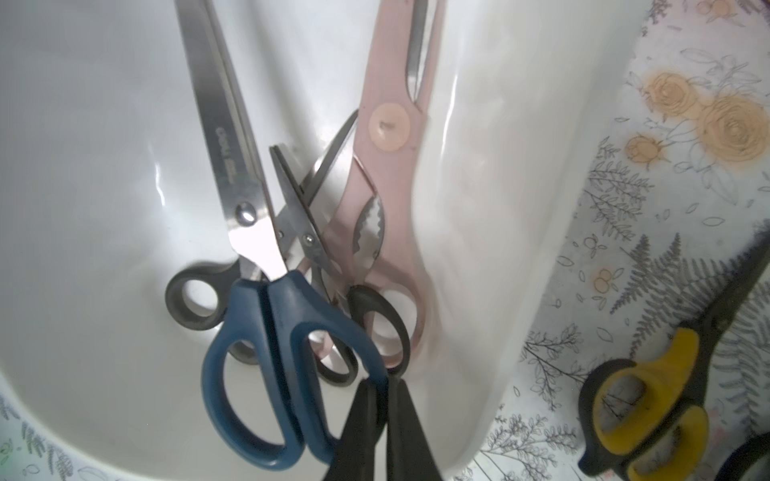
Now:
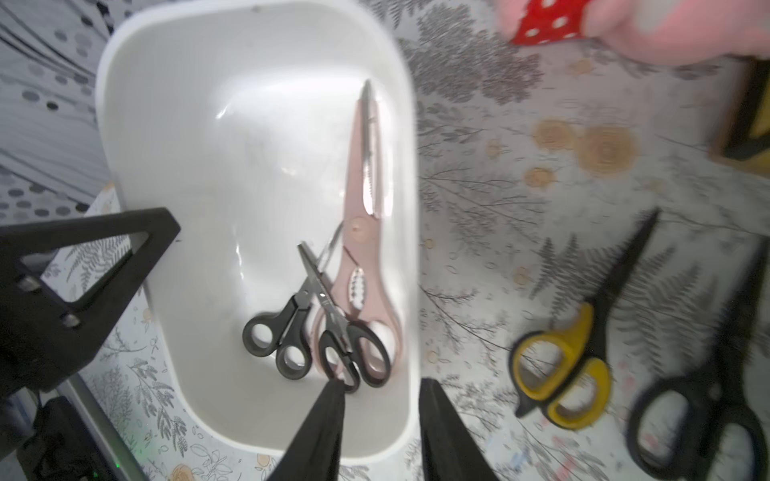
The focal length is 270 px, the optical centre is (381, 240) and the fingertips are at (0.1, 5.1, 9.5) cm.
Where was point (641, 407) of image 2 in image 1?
[733, 470]
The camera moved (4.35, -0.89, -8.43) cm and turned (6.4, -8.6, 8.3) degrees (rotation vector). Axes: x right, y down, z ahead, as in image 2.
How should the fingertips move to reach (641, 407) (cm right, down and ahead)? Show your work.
Match in image 1: (733, 470)
Lens distortion: small
Corrected for the turn = (733, 470) rotated by (-6.4, 8.6, -8.3) degrees = (982, 527)
Parallax in x = 982 - 641 = 341 px
Pixels from centre = 982 - 381 = 601 px
Depth = (focal length * move right - pixels from centre * move ahead) / parallax = (270 * 4.35 - 601 * (-8.43)) / 341 = (1174.5 - (-5066.43)) / 341 = 6240.93 / 341 = 18.3 cm
Right of the camera ~ 17.7 cm
Down from the camera ~ 10.6 cm
Offset = (right, down, depth) - fingertips = (17.7, 10.6, 18.3) - (0.1, 5.1, 9.5) = (17.6, 5.5, 8.8) cm
Between the fingers? no
